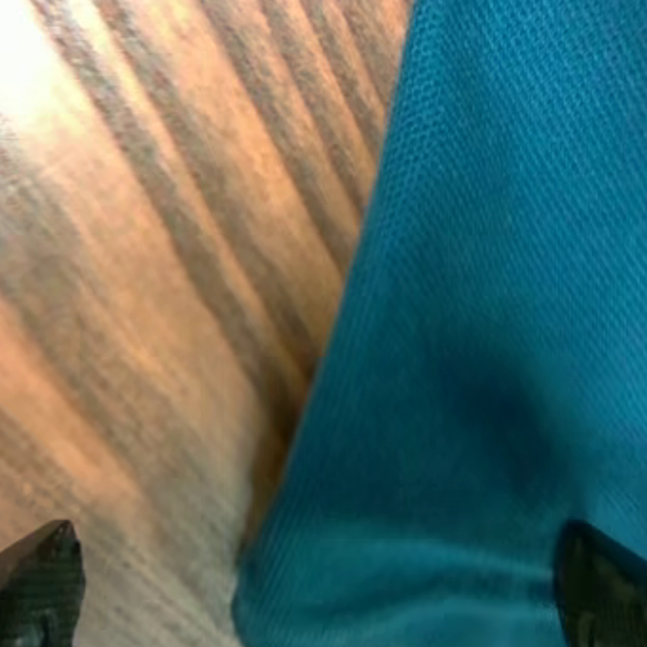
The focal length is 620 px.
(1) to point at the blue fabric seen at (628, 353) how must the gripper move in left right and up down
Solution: Right 0.048 m, then up 0.028 m
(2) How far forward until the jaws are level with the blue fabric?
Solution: About 0.014 m
